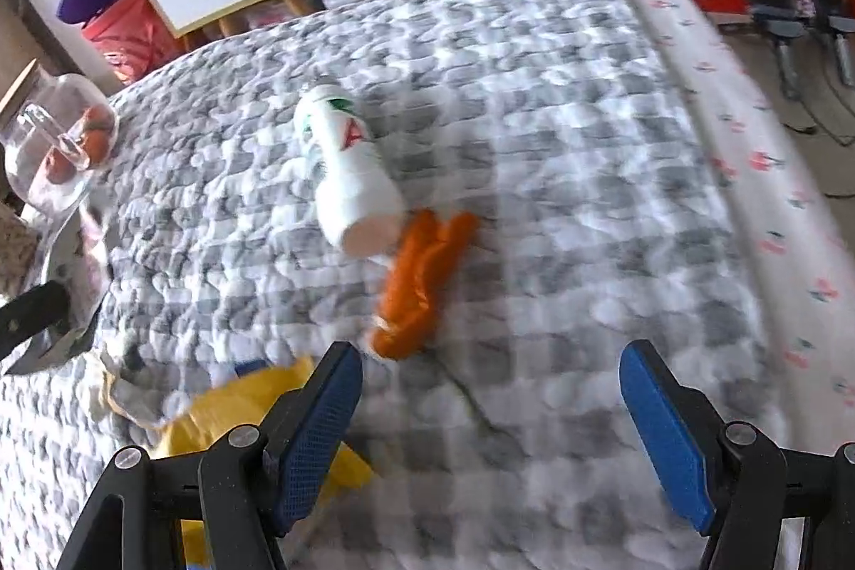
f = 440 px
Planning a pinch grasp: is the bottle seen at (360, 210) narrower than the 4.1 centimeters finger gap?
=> yep
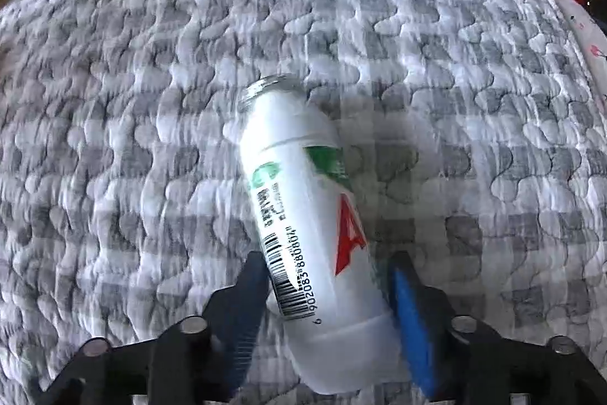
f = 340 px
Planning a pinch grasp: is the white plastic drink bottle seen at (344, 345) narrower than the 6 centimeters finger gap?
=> yep
